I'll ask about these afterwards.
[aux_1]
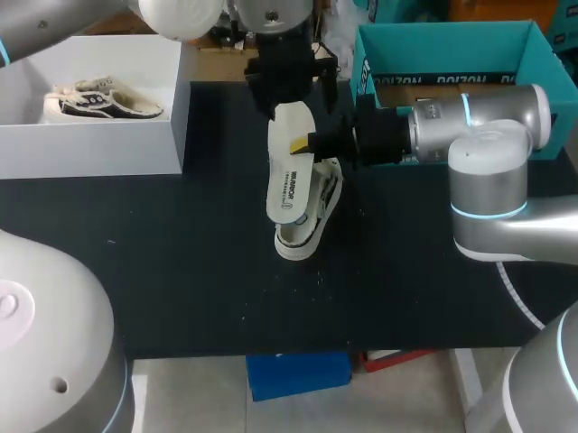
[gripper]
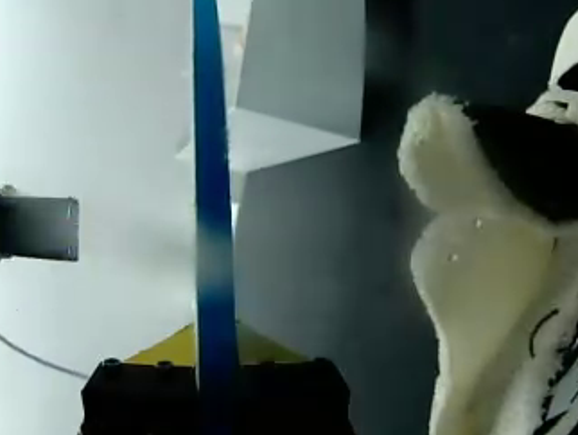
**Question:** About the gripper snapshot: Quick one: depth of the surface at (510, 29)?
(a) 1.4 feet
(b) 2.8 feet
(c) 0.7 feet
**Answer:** c

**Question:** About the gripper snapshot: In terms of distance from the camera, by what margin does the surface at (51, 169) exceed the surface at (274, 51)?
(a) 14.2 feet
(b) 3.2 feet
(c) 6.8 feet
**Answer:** b

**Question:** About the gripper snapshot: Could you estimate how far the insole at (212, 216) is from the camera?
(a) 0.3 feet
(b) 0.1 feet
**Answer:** a

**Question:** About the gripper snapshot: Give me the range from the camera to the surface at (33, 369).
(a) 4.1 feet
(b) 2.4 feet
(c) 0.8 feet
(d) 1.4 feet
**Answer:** a

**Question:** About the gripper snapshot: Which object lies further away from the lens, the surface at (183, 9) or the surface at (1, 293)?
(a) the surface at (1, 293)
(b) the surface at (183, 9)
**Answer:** b

